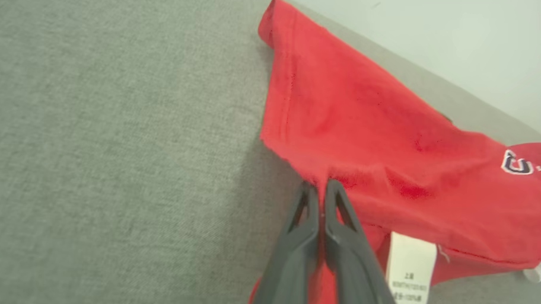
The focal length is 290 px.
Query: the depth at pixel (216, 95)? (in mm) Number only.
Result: 201
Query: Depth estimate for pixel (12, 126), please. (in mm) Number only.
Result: 147
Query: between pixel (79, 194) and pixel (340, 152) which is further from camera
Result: pixel (340, 152)
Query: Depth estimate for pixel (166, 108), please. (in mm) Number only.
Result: 181
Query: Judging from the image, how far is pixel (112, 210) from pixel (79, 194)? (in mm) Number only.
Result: 16
